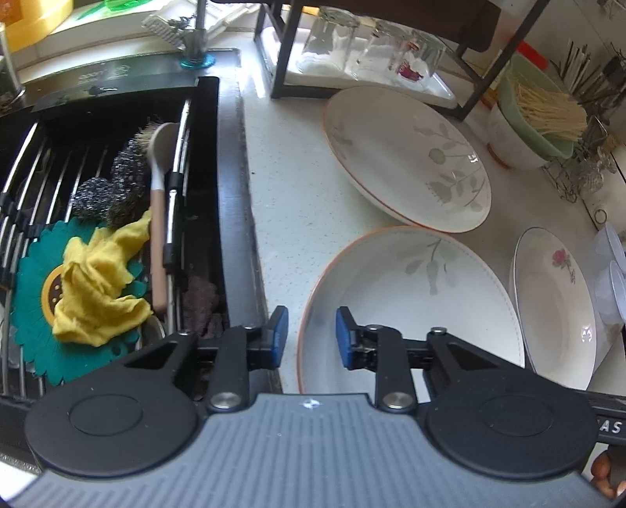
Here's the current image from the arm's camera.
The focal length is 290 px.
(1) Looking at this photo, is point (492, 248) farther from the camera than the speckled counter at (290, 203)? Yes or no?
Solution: yes
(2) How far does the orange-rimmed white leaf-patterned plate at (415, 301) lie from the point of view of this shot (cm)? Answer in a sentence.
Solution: The z-distance from the camera to the orange-rimmed white leaf-patterned plate at (415, 301) is 21.8 cm.
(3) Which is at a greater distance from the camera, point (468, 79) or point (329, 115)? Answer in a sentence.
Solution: Out of point (468, 79) and point (329, 115), the one further from the camera is point (468, 79).
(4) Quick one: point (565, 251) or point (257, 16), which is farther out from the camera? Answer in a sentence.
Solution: Ranking point (257, 16) and point (565, 251) by depth, the farther comes out as point (257, 16).
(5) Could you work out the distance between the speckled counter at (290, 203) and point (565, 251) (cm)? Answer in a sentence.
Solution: Measured point to point, the speckled counter at (290, 203) and point (565, 251) are 34.5 cm apart.
